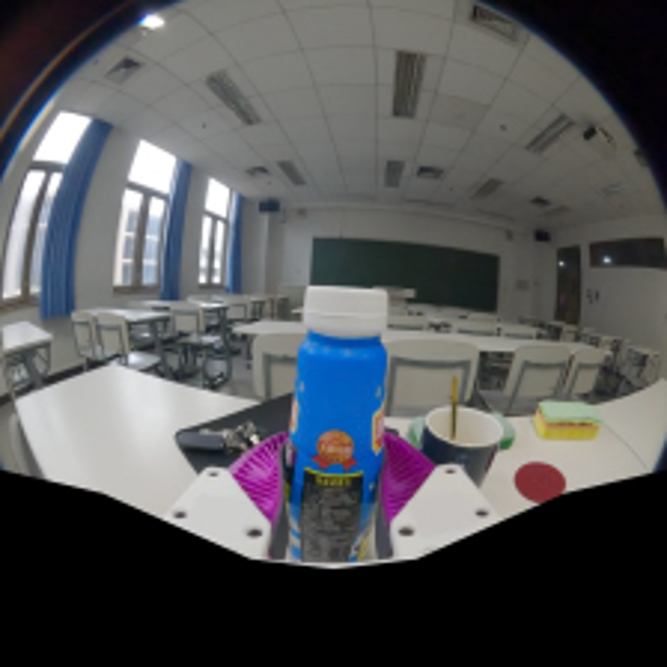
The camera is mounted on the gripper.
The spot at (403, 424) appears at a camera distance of 1.3 ft.
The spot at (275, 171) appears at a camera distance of 13.1 ft.
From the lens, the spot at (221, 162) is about 11.1 ft away.
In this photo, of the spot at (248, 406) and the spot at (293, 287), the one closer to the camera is the spot at (248, 406).
